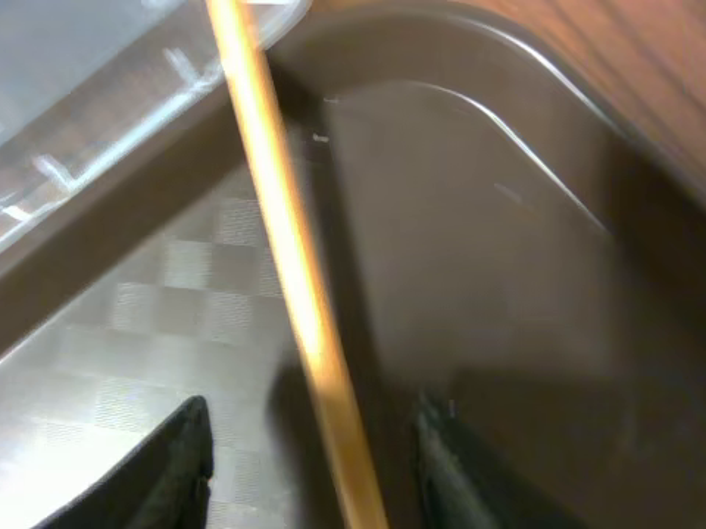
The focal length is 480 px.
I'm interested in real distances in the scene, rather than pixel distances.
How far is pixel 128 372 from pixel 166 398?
0.013 m

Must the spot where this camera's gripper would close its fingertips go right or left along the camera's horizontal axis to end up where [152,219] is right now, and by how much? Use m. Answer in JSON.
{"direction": "left", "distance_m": 0.043}

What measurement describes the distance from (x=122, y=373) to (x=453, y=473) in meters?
0.087

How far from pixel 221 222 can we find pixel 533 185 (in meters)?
0.082

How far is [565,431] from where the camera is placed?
11.8 cm

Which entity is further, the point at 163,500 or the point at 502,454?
the point at 502,454

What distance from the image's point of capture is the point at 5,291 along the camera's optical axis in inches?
4.39

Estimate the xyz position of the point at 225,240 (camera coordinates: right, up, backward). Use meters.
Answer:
(-0.034, 0.006, -0.124)

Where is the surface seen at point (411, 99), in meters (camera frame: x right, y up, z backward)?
(0.015, 0.045, -0.131)

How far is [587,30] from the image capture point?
0.136m

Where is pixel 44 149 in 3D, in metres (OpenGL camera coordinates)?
(-0.085, 0.032, -0.123)

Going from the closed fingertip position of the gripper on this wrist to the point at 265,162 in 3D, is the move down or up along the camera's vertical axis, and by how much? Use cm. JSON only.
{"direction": "up", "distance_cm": 5.5}

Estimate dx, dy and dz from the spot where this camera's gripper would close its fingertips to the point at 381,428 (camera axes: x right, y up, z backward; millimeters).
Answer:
(17, -5, -22)

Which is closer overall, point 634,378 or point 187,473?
point 187,473

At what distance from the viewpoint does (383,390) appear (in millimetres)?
118

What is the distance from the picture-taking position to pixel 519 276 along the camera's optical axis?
124 millimetres

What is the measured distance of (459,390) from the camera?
11.9cm

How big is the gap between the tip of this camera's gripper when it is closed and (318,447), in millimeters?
23

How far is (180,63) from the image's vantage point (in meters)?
0.128

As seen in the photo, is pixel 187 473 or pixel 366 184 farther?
pixel 366 184

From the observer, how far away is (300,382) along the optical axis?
11.8cm

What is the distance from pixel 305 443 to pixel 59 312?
0.240 feet

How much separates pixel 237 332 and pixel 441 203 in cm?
6.2

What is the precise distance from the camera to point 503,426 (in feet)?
0.386

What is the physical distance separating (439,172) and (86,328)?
0.102 metres
